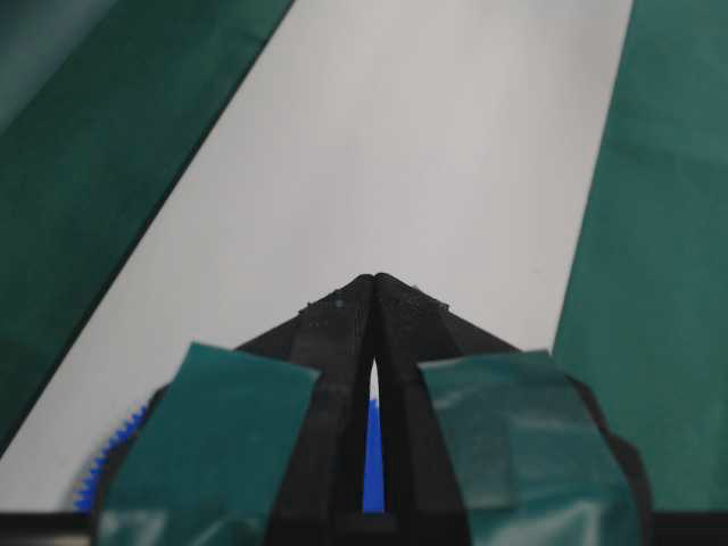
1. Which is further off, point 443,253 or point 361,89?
point 361,89
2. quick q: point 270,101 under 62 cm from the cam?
yep
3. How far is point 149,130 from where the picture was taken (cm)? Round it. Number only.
37
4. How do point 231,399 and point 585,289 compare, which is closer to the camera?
point 231,399
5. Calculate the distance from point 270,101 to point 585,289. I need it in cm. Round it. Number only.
18
